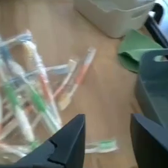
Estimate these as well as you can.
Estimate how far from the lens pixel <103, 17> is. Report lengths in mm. 475 mm.
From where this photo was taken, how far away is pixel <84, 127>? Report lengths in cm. 9 cm.
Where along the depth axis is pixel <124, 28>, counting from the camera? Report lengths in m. 0.48 m.
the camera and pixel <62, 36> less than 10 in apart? No.
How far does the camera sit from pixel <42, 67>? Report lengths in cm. 36 cm.
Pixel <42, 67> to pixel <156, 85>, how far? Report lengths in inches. 9 in.
